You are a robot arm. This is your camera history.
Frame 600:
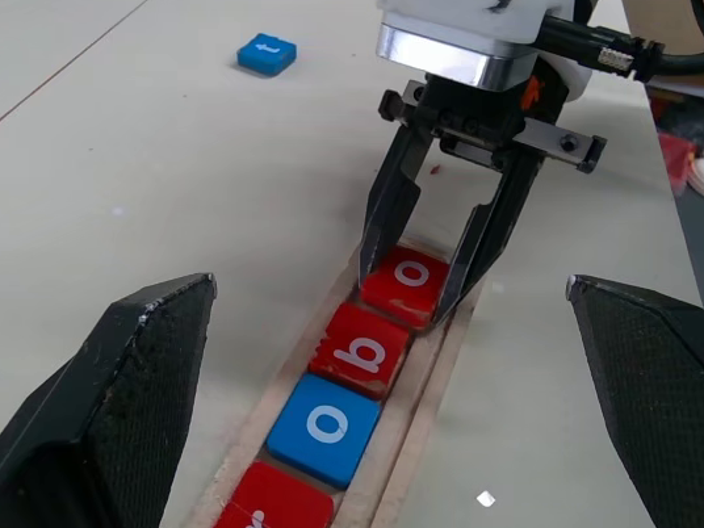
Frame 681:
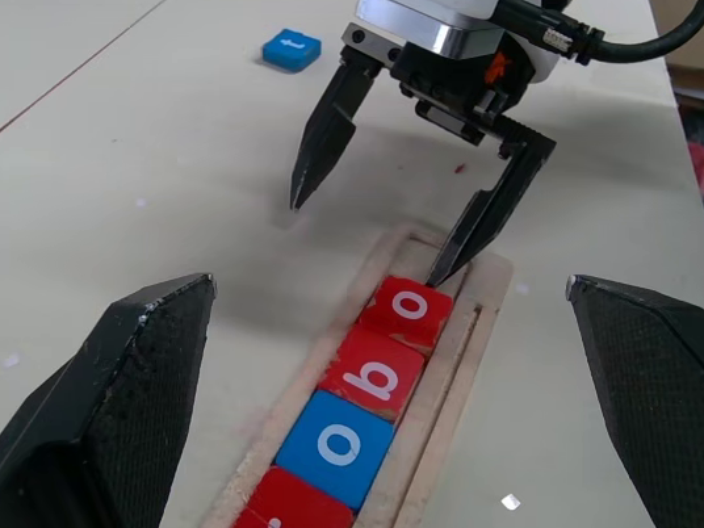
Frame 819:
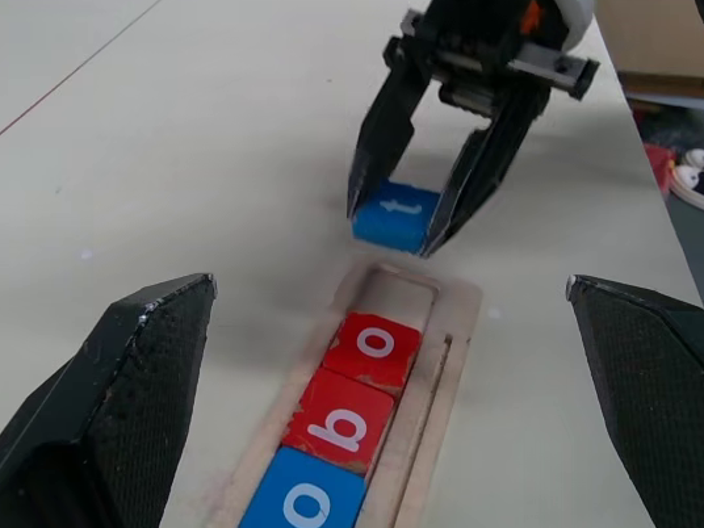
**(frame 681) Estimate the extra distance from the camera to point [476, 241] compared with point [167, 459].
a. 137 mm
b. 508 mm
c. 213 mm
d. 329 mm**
a

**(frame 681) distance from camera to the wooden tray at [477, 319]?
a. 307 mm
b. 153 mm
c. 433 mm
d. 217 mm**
d

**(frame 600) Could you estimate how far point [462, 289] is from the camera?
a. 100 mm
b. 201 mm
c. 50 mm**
b

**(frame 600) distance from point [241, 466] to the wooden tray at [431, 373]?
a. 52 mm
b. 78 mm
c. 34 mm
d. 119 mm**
b

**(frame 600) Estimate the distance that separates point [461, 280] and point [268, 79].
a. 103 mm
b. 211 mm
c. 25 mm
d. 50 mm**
b

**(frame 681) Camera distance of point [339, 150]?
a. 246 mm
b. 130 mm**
a

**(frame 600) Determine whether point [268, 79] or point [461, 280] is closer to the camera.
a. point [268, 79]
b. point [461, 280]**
b

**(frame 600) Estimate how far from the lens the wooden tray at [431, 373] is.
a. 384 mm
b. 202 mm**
b

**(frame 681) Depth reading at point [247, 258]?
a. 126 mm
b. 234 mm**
b

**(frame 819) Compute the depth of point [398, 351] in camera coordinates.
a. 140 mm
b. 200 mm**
b

